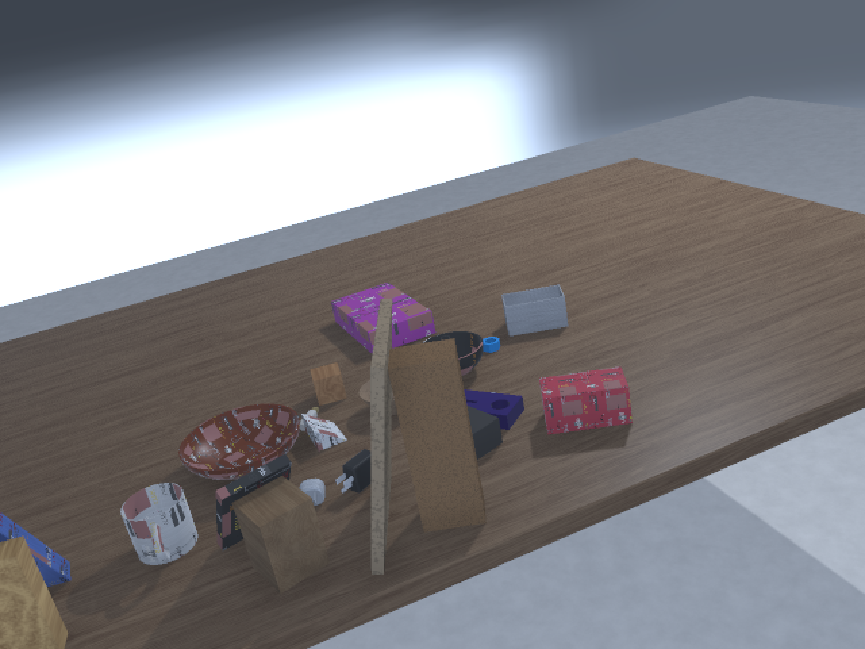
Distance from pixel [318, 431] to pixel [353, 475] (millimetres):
129
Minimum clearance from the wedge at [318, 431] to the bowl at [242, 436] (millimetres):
11
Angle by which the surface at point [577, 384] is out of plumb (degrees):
90
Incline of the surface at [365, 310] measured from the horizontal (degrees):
0
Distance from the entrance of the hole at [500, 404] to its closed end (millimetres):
12
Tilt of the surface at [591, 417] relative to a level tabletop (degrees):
90
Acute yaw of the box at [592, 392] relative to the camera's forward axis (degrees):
84
